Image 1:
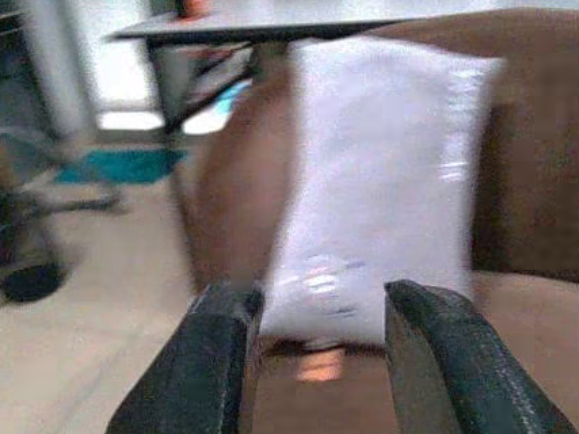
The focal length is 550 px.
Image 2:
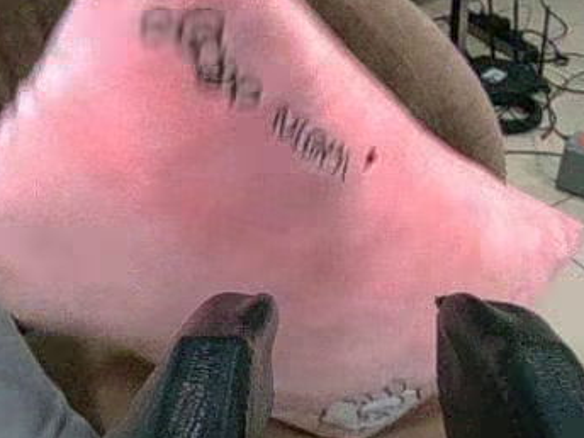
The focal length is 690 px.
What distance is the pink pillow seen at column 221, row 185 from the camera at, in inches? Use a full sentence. The pink pillow seen at column 221, row 185 has a depth from the camera of 14.4 inches.
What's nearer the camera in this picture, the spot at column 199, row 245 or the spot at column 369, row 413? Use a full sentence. Of the two, the spot at column 199, row 245 and the spot at column 369, row 413, the one nearest the camera is the spot at column 199, row 245.
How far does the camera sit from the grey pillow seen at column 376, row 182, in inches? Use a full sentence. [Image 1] The grey pillow seen at column 376, row 182 appears at a camera distance of 26.2 inches.
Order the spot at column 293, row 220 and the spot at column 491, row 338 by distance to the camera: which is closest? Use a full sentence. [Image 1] Comparing how far the spot at column 293, row 220 and the spot at column 491, row 338 are from the camera, the nearer is the spot at column 491, row 338.
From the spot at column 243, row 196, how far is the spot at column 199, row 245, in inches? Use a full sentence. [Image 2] Going straight from the spot at column 243, row 196 to the spot at column 199, row 245 covers 1.5 inches.
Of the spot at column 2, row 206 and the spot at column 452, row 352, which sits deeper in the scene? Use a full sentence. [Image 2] Of the spot at column 2, row 206 and the spot at column 452, row 352, the more distant from the viewpoint is the spot at column 2, row 206.
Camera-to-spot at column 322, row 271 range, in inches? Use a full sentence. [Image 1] The distance between the camera and the spot at column 322, row 271 comes out to 25.8 inches.
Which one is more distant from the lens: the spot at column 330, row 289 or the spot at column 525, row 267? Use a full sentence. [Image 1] Between the spot at column 330, row 289 and the spot at column 525, row 267, the one lying at greater depth is the spot at column 525, row 267.
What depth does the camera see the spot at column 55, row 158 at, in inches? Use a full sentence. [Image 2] Seen from the camera, the spot at column 55, row 158 lies at a depth of 14.0 inches.
